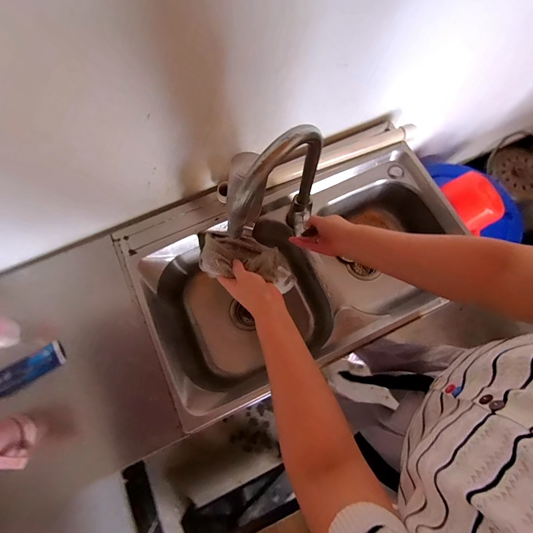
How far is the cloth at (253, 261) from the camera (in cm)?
54.1
